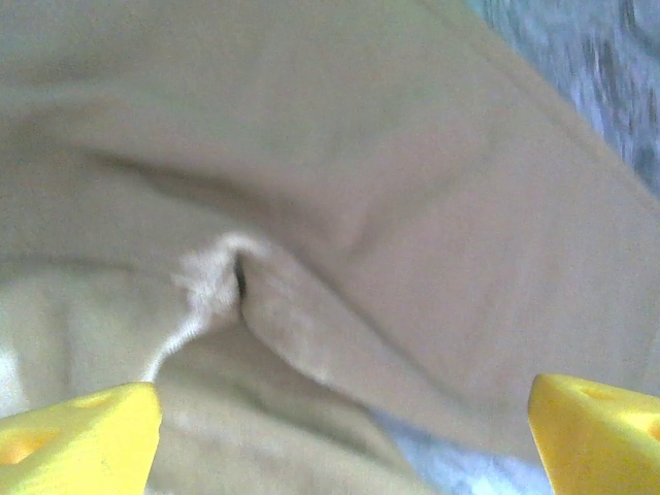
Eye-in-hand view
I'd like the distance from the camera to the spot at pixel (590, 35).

around 11.7 inches

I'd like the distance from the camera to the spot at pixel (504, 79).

around 10.2 inches

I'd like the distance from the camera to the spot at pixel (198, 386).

around 7.0 inches

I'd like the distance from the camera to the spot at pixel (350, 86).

around 8.4 inches

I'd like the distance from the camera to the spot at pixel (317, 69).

around 8.1 inches

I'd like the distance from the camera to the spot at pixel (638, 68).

around 12.8 inches

